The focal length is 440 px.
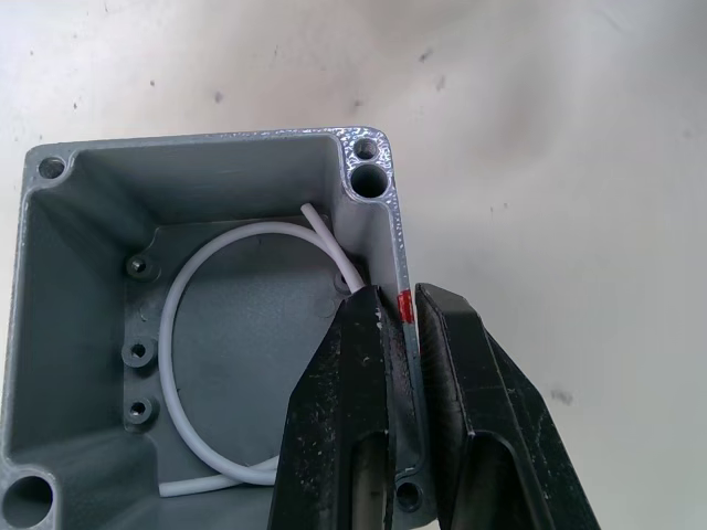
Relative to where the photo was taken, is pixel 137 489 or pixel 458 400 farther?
pixel 137 489

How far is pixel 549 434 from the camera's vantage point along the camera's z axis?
0.061 metres

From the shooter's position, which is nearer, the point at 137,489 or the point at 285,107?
the point at 137,489

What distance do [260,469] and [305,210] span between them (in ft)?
0.213

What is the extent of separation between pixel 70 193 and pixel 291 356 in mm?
61

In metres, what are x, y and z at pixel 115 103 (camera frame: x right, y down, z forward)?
(-0.073, -0.049, 0.132)

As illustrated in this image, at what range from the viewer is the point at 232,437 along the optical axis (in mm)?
108

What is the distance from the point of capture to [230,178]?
9.9cm

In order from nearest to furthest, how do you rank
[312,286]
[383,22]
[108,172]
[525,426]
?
[525,426] → [108,172] → [312,286] → [383,22]

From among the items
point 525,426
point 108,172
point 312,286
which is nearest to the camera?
point 525,426

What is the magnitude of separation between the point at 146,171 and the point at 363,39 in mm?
87

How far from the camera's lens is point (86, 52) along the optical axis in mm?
135

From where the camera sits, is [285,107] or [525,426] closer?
[525,426]

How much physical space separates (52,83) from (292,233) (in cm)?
9.1

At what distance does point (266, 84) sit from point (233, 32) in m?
0.023

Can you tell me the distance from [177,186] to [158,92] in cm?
5.2

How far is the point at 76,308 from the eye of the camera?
0.308 feet

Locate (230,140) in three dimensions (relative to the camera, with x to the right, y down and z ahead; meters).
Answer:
(-0.024, -0.024, 0.086)

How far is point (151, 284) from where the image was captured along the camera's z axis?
0.116 meters

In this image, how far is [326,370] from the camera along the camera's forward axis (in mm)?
69

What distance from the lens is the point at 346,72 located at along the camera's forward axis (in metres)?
0.138

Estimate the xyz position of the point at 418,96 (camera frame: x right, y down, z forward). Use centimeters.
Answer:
(2.1, -5.3, 13.7)

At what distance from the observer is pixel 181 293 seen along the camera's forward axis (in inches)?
4.50
